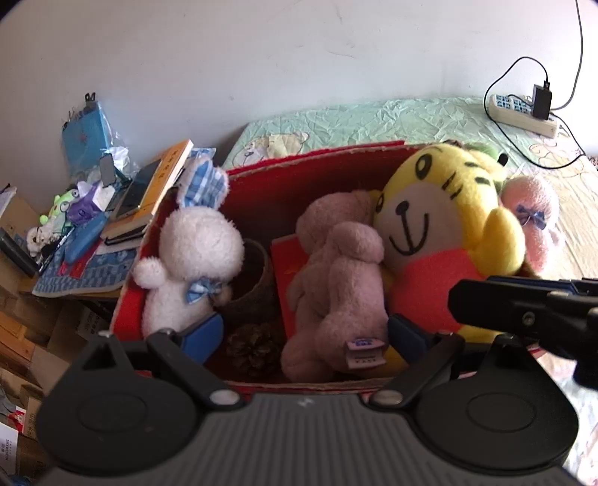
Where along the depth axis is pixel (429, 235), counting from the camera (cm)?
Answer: 16.6 centimetres.
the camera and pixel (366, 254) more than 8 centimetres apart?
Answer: Yes.
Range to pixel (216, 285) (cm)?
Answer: 22.3 centimetres.
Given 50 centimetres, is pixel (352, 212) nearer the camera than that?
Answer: Yes.
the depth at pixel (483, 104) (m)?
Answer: 0.462 metres.
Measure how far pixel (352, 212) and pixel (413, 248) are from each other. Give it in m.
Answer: 0.059 metres.
